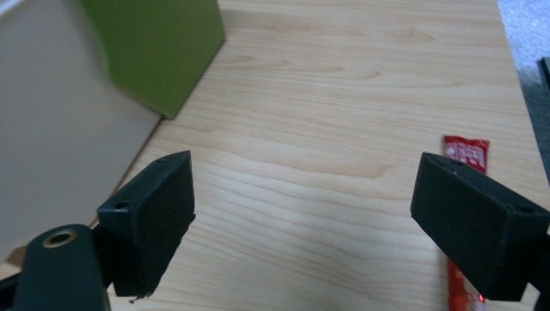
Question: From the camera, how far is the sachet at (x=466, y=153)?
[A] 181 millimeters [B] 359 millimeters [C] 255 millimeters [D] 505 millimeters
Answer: A

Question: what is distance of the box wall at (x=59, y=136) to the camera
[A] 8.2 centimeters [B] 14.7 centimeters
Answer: B

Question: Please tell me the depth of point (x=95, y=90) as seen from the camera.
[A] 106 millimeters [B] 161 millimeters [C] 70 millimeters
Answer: B

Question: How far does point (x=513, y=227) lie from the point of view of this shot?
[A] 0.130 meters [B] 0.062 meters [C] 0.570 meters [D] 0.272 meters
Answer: B

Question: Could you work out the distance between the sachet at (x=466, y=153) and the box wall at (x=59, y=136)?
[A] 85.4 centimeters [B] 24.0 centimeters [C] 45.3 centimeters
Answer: B

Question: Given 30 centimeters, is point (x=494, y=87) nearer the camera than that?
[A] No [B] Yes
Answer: B

